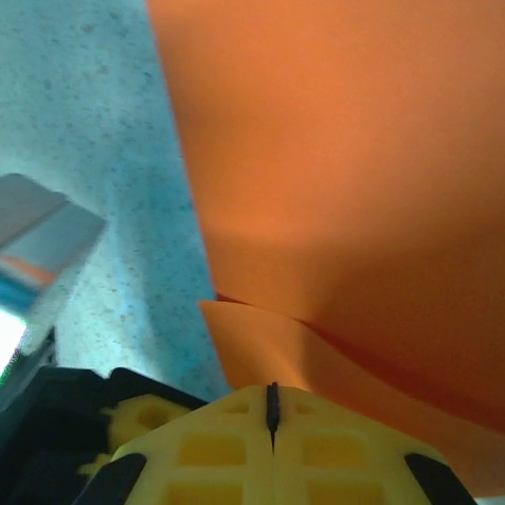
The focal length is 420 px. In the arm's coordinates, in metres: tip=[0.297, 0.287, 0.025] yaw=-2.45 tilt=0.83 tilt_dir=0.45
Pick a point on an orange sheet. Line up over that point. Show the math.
Orange sheet: pixel (395, 156)
Spot straight below the gripper: (316, 383)
Error right in the picture ~ 0.016 m
Error up in the picture ~ 0.055 m
Picture right, in the arm's axes = (cos(yaw), sin(yaw)) = (cos(-2.45), sin(-2.45)) = (-0.770, -0.638)
Picture up, in the arm's axes = (-sin(yaw), cos(yaw)) = (0.638, -0.770)
Move = error right * picture right + error up * picture up = 0.016 * (-0.770, -0.638) + 0.055 * (0.638, -0.770) = (0.023, -0.053) m
Target = tip + move = (0.297, 0.287) + (0.023, -0.053) = (0.320, 0.234) m
Length of the move = sqrt(0.023**2 + (-0.053)**2) = 0.058 m
Already lined up (within 0.02 m)? 0.058 >= 0.02, so no
